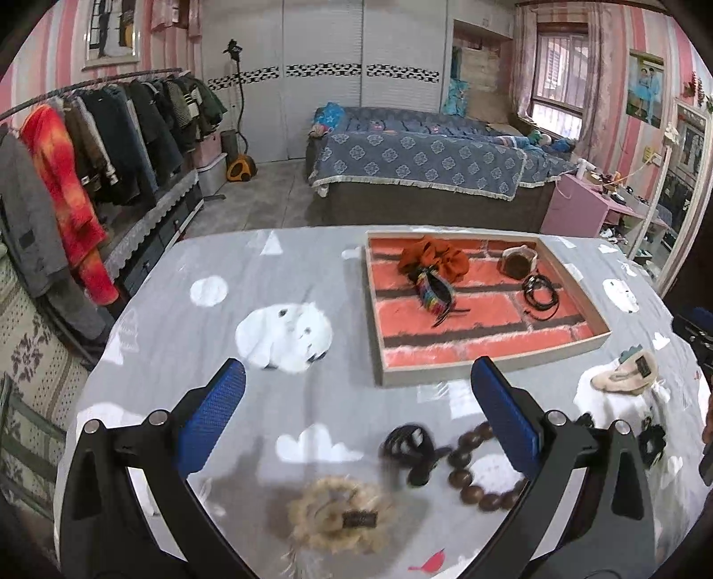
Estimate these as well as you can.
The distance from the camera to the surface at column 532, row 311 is 0.33 m.
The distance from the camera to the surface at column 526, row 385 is 0.25 m.
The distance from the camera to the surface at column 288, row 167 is 3.03 m.
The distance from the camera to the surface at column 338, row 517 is 0.15 m.
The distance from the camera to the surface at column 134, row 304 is 0.31 m.
